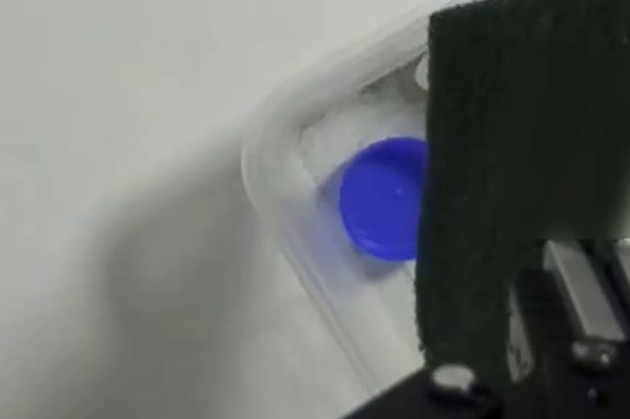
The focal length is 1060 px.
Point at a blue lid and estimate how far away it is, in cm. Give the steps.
Pixel: (380, 184)
Edge pixels: (374, 256), (385, 140)
Span in the image = sqrt((385 - 374)^2 + (256 - 140)^2) = 117 px
Actual span: about 3.6 cm
Depth = focal length * actual span / span in the image = 1060 * 3.6 / 117 = 32.6 cm
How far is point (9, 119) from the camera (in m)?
0.314
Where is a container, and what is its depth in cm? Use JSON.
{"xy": [354, 100], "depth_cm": 32.9}
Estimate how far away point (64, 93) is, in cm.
31.5
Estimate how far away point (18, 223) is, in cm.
31.9
